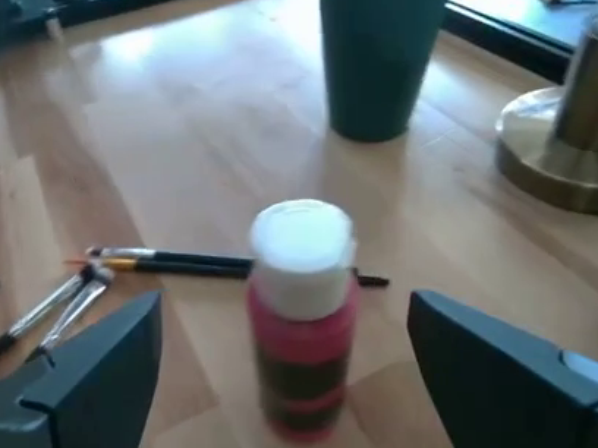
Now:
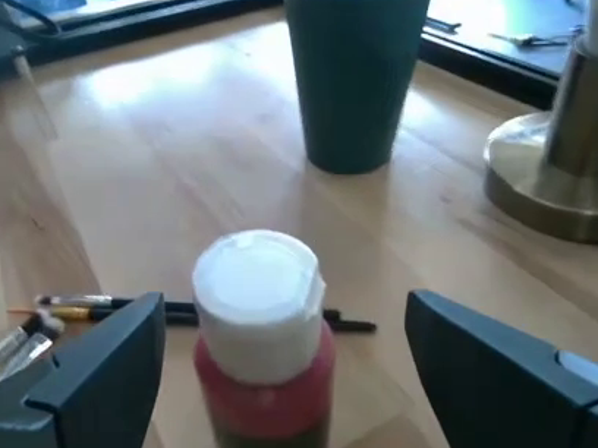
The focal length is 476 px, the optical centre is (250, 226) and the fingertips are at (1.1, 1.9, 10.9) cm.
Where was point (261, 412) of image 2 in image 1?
[296, 342]
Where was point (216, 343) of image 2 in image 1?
[264, 285]
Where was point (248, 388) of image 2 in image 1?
[287, 322]
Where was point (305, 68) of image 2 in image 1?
[331, 44]
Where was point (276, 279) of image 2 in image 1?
[317, 237]
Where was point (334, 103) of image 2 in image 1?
[359, 77]
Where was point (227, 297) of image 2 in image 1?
[281, 251]
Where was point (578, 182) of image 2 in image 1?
[582, 156]
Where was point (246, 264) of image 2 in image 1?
[294, 224]
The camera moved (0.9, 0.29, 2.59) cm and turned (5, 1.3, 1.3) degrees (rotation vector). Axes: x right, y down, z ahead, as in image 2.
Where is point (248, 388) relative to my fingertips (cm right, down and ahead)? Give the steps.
Same point in image 1: (287, 322)
Lens distortion: small
With the camera's turn undone = (287, 322) rotated by (-5, -1.3, -1.3) degrees = (280, 365)
Shift in x = 280 − 248 = 32 px
Pixels from centre = 280 − 250 = 30 px
Depth = (focal length × move right − pixels from centre × move ahead) / shift = (476 × 0.9 − 30 × 2.59) / 32 = (428.4 − 77.7) / 32 = 350.7 / 32 = 11.0 cm
Right of the camera = (x − centre x) × depth / focal length = (248 − 250) × 11.0 / 476 = 0.0 cm
Down from the camera = (y − centre y) × depth / focal length = (388 − 226) × 11.0 / 476 = 3.7 cm
From the fingertips = (right, down, depth) − fingertips = (0.0, 3.7, 11.0) − (1.1, 1.9, 10.9) = (-1.1, 1.8, 0.1) cm
Would the fingertips close on that exact spot? maybe
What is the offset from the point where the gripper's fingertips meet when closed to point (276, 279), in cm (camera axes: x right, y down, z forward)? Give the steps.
Same point in image 1: (317, 237)
Lens distortion: small
With the camera's turn undone = (317, 237) rotated by (-5, -1.3, -1.3) degrees = (307, 277)
Shift in x = 307 − 276 = 31 px
Pixels from centre = 307 − 250 = 57 px
Depth = (focal length × move right − pixels from centre × move ahead) / shift = (476 × 0.9 − 57 × 2.59) / 31 = (428.4 − 147.63) / 31 = 280.77 / 31 = 9.1 cm
Right of the camera = (x − centre x) × depth / focal length = (276 − 250) × 9.1 / 476 = 0.5 cm
Down from the camera = (y − centre y) × depth / focal length = (279 − 226) × 9.1 / 476 = 1.0 cm
From the fingertips = (right, down, depth) − fingertips = (0.5, 1.0, 9.1) − (1.1, 1.9, 10.9) = (-0.6, -0.9, -1.8) cm
Would the fingertips close on that exact spot? maybe
